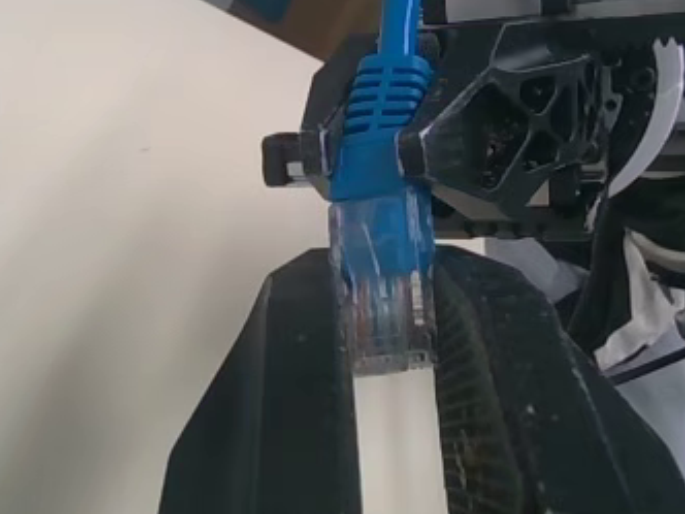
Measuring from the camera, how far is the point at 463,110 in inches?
4.45

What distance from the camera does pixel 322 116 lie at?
0.106 meters

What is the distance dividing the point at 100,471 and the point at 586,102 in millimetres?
177

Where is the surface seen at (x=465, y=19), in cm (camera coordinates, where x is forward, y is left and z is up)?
(16.3, -2.5, 4.8)

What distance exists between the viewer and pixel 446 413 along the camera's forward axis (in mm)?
86

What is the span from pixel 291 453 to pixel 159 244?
11.09 inches

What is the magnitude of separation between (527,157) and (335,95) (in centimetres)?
4.4

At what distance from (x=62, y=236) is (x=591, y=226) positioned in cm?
21.0

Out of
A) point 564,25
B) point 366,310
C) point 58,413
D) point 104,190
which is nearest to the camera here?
point 366,310

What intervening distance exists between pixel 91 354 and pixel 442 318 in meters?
0.211

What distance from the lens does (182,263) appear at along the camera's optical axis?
1.105ft

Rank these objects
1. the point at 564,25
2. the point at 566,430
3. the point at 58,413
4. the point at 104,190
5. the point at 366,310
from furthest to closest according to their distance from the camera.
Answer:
the point at 104,190, the point at 58,413, the point at 564,25, the point at 366,310, the point at 566,430

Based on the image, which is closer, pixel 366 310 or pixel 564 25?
pixel 366 310

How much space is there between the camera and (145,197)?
1.172ft

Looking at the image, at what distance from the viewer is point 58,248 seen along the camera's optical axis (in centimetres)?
30.6

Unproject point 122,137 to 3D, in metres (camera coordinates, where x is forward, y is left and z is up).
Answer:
(0.386, 0.106, 0.058)

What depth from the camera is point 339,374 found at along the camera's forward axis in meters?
0.073

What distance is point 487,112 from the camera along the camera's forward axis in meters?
0.127

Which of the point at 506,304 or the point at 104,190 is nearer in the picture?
the point at 506,304

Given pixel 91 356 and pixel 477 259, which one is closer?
pixel 477 259

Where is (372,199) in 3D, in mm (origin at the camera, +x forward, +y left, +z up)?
(96, -3, 7)

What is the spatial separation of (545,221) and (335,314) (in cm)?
9.8

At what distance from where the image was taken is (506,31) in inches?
5.41
